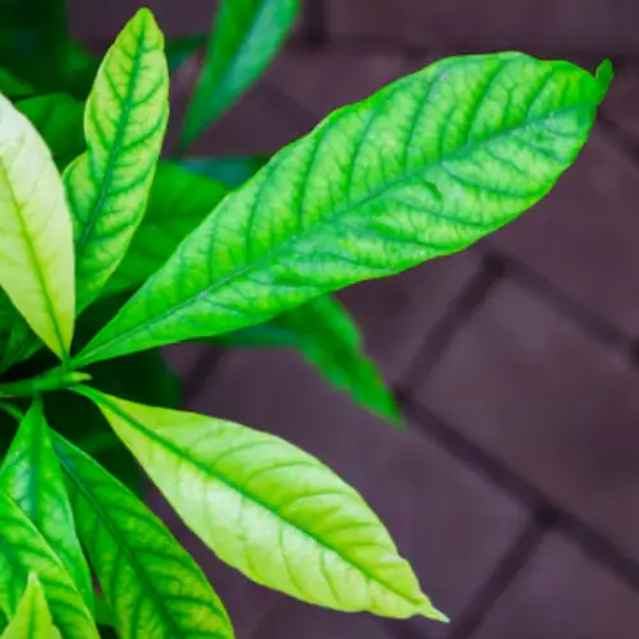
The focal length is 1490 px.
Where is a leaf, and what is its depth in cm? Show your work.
Position in the image: (369, 196)
Opposite edges: (78, 361), (603, 81)
Apparent size = √((603 − 78)² + (361 − 81)²) = 595 px
Physical size ≈ 17.0 cm
Distance from the camera = focal length × physical size / apparent size = 1490 × 17.0 / 595 = 42.6 cm
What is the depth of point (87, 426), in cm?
59.4
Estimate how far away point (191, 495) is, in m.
0.42
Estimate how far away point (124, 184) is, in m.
0.44
